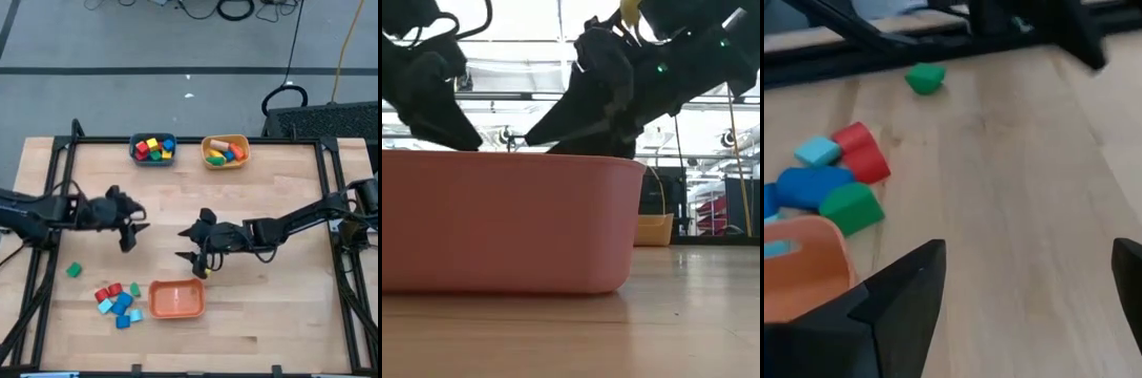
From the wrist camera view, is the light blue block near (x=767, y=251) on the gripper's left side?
Yes.

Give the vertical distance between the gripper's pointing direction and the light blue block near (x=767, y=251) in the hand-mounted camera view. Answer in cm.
4.8 centimeters down.

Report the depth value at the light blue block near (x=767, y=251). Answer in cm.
20.1 centimeters.

